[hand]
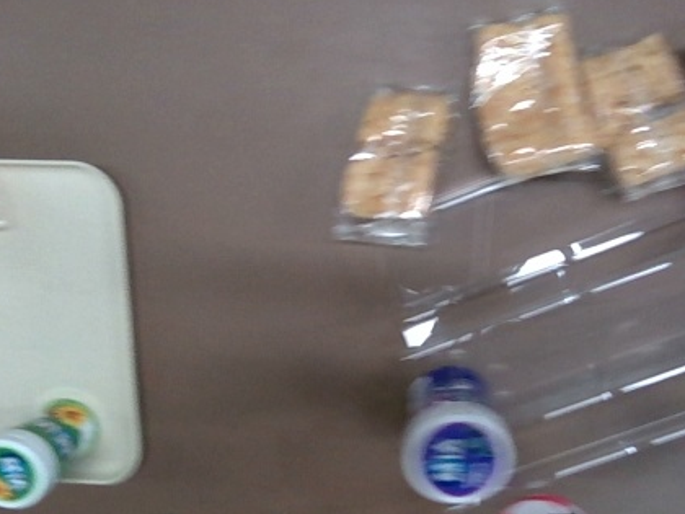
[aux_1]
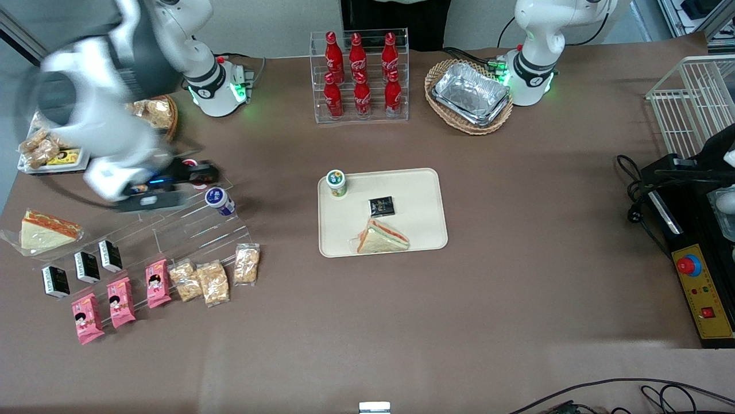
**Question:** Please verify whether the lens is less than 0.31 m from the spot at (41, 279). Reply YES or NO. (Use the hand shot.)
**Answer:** NO

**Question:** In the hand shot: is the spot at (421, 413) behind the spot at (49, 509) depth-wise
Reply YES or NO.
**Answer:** NO

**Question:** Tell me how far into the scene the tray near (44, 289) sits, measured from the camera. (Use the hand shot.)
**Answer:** 0.527 m

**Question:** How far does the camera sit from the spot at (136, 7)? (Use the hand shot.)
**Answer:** 0.485 m

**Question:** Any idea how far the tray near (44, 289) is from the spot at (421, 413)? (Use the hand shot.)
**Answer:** 0.341 m

